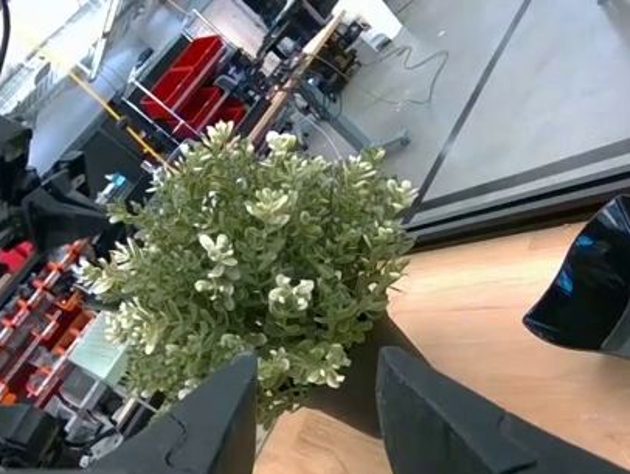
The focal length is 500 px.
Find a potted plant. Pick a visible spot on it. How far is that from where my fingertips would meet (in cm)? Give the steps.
Where the fingertips would meet: at (312, 367), depth ≈ 10.9 cm
Potted plant: at (256, 269), depth ≈ 24.9 cm
Ahead = object depth − fingertip depth = 24.9 − 10.9 = 14.0 cm
Right of the fingertips ≈ -1.4 cm
Down from the fingertips ≈ -2.5 cm
Total distance = √(ahead² + right² + down²) = √(14.0² + (-1.4)² + (-2.5)²) = 14.3 cm
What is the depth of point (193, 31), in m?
3.801
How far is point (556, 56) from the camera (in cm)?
221.3
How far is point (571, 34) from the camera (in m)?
2.216
